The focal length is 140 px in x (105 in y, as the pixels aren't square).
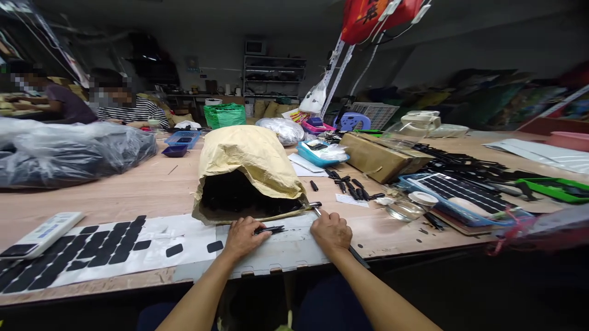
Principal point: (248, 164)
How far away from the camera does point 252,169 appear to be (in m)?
0.431

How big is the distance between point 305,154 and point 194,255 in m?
0.763

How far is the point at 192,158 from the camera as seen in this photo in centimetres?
84.9

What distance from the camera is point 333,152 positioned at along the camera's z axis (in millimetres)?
754

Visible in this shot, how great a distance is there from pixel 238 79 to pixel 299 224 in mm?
4680

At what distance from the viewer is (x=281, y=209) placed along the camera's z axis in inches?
18.86

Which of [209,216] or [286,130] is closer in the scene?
[209,216]

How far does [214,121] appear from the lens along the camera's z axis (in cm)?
129.1

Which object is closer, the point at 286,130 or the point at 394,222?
the point at 394,222

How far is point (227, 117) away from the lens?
4.088 ft

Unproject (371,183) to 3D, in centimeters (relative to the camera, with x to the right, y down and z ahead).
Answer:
(56.5, 11.8, 65.7)

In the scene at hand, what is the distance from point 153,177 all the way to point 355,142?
105.5cm

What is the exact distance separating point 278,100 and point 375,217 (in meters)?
4.101

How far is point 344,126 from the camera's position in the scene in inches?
66.06

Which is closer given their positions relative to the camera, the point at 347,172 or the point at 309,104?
the point at 347,172

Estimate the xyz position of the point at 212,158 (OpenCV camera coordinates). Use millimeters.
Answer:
(-84, -20, 341)

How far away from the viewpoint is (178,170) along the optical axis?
28.58 inches

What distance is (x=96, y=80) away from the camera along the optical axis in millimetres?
921

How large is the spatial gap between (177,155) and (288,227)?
0.762m

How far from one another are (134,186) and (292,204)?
0.644 m

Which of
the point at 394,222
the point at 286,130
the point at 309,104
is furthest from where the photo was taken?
the point at 309,104

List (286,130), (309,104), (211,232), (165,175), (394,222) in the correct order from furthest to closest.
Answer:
(309,104)
(286,130)
(165,175)
(394,222)
(211,232)

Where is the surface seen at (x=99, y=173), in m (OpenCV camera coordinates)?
(-0.679, 0.052, 0.653)
